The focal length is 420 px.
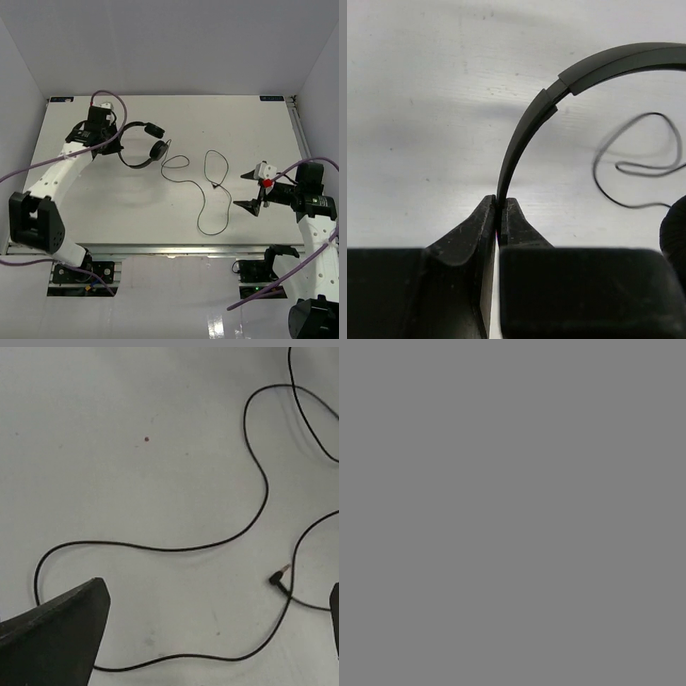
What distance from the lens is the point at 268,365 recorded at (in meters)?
0.459

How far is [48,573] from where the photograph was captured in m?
0.342

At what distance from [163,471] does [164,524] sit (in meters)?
0.053

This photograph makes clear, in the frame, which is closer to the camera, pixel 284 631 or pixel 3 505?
pixel 284 631

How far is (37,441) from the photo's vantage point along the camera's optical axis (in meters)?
0.391

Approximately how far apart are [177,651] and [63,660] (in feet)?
0.721

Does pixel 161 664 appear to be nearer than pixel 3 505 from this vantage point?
Yes

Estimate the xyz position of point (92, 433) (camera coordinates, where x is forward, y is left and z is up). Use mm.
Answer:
(400, 69, 75)

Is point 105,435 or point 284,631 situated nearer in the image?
point 284,631

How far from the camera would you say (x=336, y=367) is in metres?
0.469

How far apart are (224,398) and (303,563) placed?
7.40 inches

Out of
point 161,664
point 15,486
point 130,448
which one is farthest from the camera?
point 130,448

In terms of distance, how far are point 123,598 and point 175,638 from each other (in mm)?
52

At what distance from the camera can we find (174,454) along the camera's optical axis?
15.71 inches

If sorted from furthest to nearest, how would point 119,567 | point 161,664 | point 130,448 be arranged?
1. point 130,448
2. point 119,567
3. point 161,664

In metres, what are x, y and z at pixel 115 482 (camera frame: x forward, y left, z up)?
(0.381, 0.046, 0.029)

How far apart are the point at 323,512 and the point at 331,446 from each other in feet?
0.263

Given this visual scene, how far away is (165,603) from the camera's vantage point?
1.111ft

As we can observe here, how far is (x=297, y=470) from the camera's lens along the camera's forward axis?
40.5 cm

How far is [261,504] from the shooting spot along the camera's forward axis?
0.385 metres

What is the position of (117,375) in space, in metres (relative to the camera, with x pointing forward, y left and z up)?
(0.431, 0.049, 0.138)

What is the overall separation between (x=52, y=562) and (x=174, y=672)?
129 millimetres

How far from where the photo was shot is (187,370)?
1.454 ft
